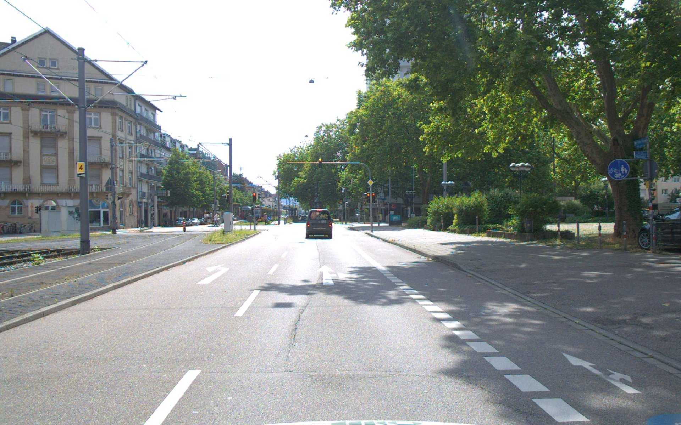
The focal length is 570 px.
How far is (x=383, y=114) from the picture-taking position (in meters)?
60.8

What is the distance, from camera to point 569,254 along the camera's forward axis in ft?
58.5

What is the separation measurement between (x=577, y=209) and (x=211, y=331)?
196 feet

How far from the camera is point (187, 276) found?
13.8 meters

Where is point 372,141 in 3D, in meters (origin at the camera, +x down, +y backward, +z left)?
(-7.13, -63.15, -2.96)

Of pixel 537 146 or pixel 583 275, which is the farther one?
pixel 537 146

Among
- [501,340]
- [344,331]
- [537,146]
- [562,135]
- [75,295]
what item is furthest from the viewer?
[537,146]

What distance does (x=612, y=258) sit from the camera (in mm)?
16289

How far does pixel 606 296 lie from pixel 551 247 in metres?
11.6

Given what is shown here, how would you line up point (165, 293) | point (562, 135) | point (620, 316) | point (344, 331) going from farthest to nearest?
point (562, 135) → point (165, 293) → point (620, 316) → point (344, 331)

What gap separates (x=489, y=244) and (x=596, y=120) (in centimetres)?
1122

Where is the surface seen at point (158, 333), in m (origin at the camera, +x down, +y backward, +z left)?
(1.50, -7.27, 2.39)

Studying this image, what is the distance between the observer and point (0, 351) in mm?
6077

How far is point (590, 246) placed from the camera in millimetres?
20722

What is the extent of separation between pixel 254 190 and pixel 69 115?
38.2 meters

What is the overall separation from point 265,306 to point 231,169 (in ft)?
131

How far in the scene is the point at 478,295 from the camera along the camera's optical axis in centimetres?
1088

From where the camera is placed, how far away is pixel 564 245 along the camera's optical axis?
71.1ft

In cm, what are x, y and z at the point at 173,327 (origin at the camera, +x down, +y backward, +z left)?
(149, -751, 226)

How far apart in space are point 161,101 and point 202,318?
16.0m

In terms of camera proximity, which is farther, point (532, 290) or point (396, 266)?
point (396, 266)

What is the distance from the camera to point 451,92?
23.1 metres
